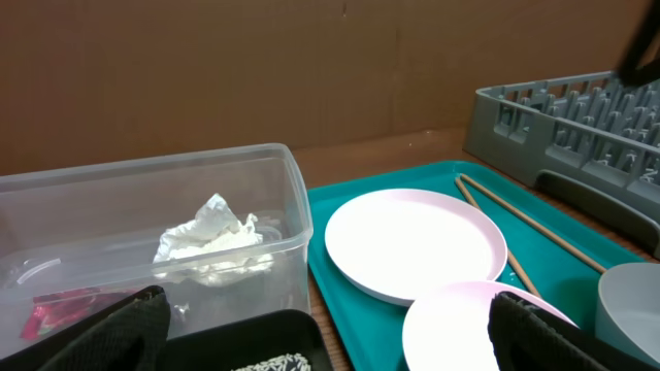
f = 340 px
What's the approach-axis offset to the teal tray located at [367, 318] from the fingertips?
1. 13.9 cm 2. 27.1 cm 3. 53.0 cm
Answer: 1
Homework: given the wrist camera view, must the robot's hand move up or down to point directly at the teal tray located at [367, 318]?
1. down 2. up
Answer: 1
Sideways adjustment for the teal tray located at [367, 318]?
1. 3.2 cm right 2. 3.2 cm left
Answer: 1
